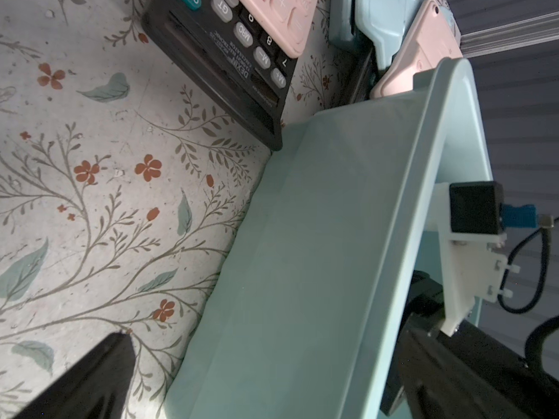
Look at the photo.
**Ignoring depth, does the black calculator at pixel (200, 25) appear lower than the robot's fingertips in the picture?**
No.

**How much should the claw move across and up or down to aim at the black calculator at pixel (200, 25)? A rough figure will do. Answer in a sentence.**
You'd go 4 cm left and 9 cm up.

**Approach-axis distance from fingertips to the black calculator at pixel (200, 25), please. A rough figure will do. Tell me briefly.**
About 14 cm, forward only.

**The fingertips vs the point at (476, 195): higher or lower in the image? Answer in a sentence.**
In the image, the fingertips appear lower than the point at (476, 195).

